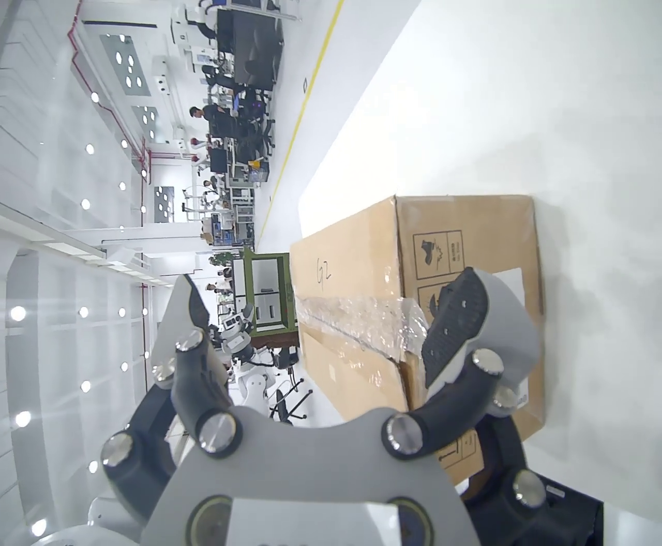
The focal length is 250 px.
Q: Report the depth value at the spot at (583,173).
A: Approximately 182 millimeters
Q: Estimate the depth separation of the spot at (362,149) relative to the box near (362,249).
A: Approximately 266 millimeters
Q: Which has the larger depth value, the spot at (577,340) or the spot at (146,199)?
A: The spot at (146,199)
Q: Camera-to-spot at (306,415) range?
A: Approximately 3498 millimeters
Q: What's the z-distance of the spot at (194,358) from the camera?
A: Approximately 79 millimeters
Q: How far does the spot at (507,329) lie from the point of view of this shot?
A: Approximately 65 millimeters
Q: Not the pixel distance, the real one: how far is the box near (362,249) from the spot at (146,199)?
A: Approximately 7641 millimeters
